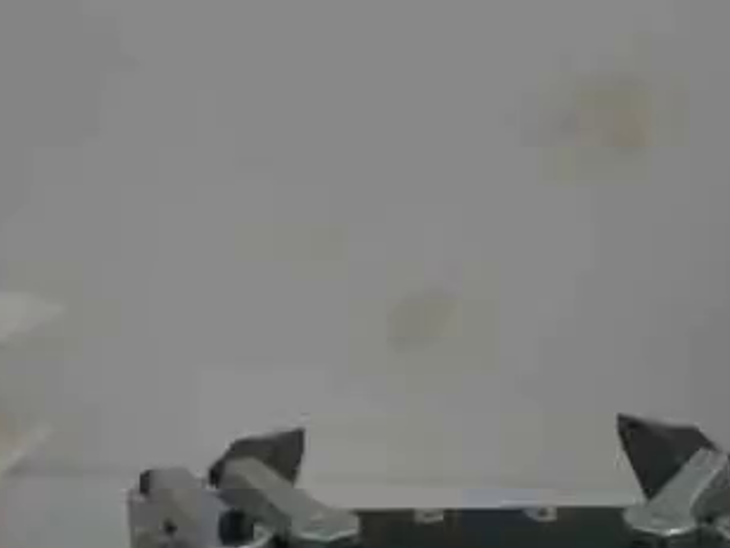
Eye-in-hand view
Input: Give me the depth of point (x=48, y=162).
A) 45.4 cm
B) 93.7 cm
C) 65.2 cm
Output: C
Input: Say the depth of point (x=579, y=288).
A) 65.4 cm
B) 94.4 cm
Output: A
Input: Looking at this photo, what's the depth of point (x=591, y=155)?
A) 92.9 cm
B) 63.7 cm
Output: B
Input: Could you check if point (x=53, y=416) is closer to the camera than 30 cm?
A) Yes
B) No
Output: B
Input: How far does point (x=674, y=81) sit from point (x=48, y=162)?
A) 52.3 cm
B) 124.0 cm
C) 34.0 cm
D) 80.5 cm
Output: A
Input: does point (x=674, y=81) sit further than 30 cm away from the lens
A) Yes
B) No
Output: A
